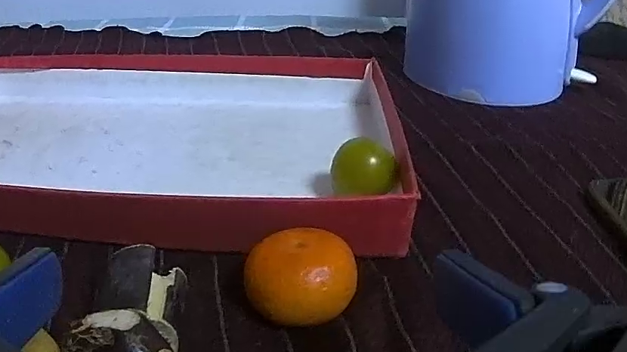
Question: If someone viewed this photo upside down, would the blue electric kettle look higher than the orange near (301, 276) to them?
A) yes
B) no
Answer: B)

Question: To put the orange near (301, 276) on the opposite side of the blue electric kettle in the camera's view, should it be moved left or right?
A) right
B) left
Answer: A)

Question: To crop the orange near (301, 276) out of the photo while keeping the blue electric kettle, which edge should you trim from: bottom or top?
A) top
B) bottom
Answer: B)

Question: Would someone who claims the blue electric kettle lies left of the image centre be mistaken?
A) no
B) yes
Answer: B)

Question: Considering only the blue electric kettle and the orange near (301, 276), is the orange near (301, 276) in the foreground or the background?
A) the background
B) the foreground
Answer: B)

